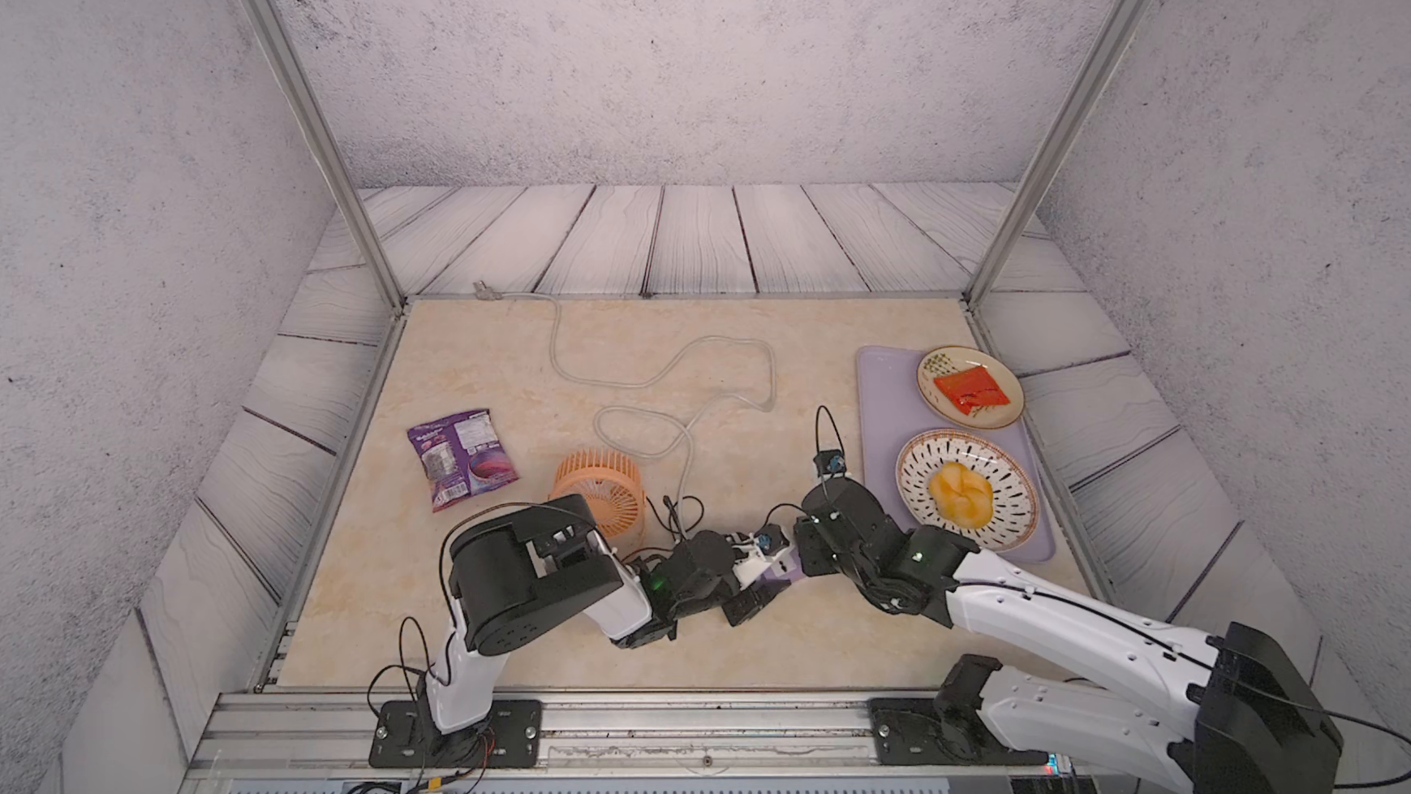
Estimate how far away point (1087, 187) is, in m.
0.953
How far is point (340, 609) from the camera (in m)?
0.851
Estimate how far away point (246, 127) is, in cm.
82.9
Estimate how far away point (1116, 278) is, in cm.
90.2
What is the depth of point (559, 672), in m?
0.803
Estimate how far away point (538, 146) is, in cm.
102.6
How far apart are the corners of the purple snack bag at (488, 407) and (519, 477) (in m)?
0.139
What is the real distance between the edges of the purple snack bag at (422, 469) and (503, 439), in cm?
13.0
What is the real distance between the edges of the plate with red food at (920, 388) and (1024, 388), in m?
0.175
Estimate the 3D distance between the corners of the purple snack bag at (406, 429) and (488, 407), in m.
0.134
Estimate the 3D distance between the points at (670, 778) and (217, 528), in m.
0.629
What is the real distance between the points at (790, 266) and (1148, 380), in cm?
58.8
